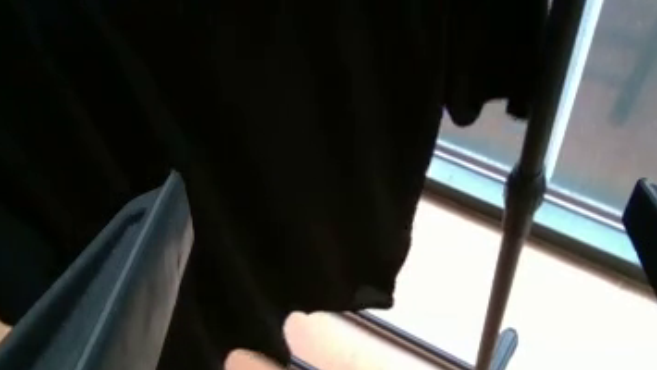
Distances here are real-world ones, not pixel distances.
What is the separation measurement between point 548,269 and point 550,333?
0.15 metres

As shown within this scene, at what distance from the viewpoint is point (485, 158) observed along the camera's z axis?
55.01 inches

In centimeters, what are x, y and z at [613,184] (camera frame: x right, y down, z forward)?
(62.8, -0.2, 128.1)

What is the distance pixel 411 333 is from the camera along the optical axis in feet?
3.94

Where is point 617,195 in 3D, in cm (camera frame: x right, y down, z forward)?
(63.8, 2.2, 128.4)

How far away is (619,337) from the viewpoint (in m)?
1.15

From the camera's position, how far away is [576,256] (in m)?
1.28

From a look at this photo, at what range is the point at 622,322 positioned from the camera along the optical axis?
1.17 m

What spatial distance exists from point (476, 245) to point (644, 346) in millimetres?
394

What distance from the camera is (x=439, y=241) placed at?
1.31 m

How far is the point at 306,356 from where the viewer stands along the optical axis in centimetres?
121.7

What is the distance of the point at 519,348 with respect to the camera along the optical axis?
3.851 feet

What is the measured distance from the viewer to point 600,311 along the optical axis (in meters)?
1.19

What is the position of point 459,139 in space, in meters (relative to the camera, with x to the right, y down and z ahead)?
(0.315, -0.106, 1.418)
